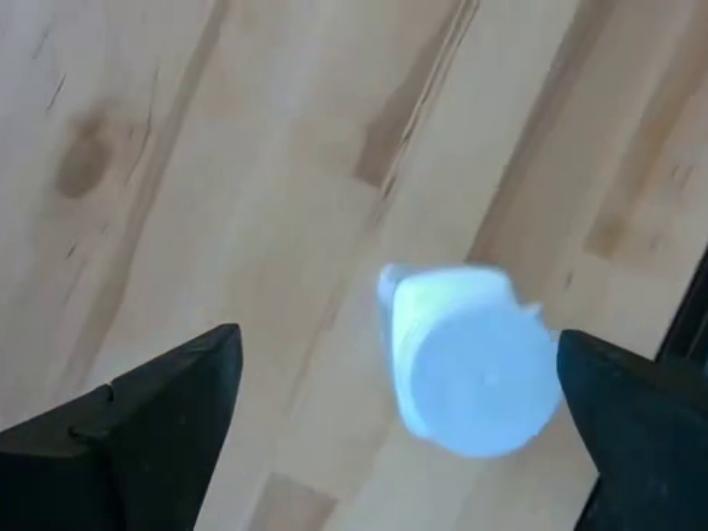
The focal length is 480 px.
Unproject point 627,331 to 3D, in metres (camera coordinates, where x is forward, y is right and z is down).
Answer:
(0.205, 0.120, 0.029)

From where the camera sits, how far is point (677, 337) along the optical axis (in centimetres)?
20.4

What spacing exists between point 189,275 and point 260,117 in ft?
0.23

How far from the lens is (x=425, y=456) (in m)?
0.20

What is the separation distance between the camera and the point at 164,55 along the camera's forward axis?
0.19 meters

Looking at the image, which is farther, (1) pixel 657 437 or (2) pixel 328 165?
(2) pixel 328 165

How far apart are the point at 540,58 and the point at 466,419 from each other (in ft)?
0.51

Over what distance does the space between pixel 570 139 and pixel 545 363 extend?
0.394 feet

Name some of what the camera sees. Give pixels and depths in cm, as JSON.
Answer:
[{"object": "white cap", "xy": [481, 375], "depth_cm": 11.9}]

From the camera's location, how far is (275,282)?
0.650 feet

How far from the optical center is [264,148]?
19.5cm

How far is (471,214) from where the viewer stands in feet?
0.65

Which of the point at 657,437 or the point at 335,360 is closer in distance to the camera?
the point at 657,437

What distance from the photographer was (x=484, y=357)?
11.9 cm

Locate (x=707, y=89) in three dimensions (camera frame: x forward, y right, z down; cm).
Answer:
(20.0, 15.2, -7.6)

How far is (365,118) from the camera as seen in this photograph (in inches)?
7.69
